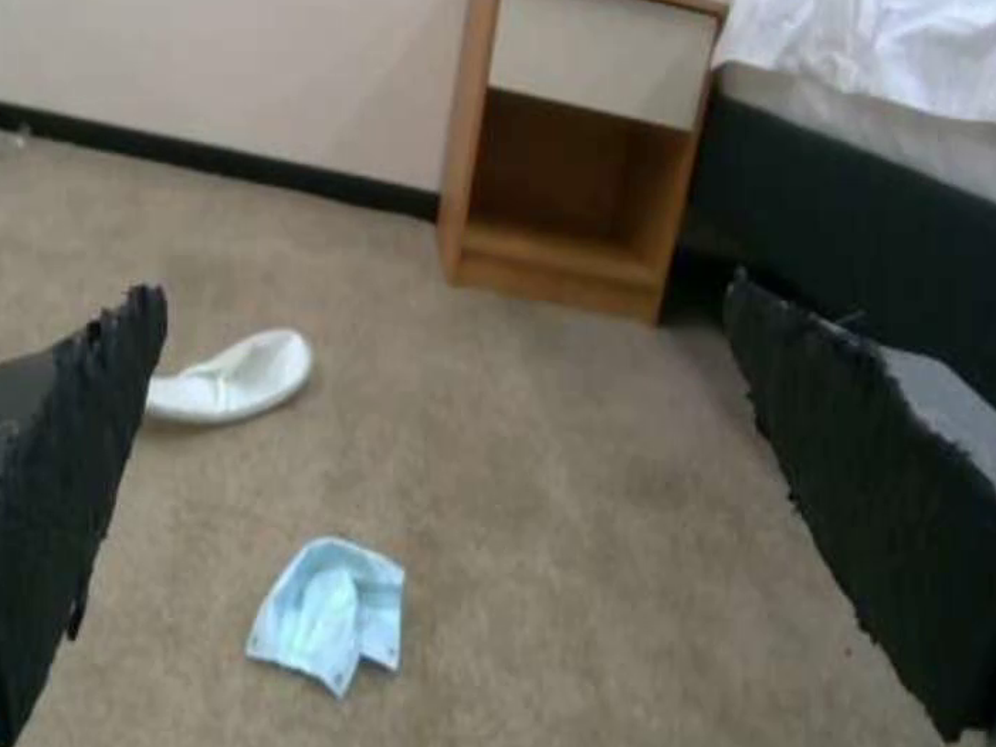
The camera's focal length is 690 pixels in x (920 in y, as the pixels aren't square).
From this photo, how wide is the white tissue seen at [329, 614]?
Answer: About 10.8 cm
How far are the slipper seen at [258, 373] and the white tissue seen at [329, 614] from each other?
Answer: About 31.9 cm
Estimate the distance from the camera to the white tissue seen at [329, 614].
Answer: About 55.8 cm
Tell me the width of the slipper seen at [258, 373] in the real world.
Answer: About 8.2 cm
